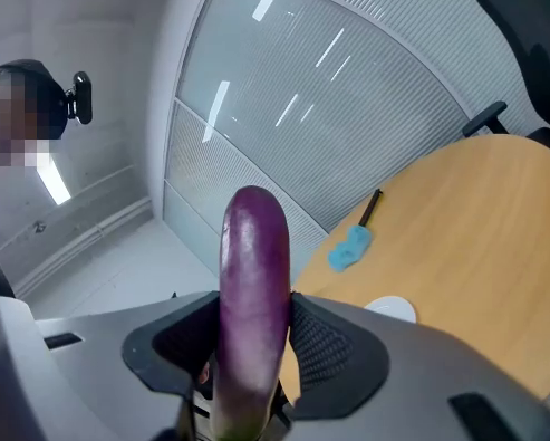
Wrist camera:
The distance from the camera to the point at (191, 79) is 39 in.
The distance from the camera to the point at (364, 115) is 28 in.
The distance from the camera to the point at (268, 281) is 4 in.
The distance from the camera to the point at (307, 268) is 34 in.
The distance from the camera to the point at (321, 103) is 30 in.
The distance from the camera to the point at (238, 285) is 4 in.
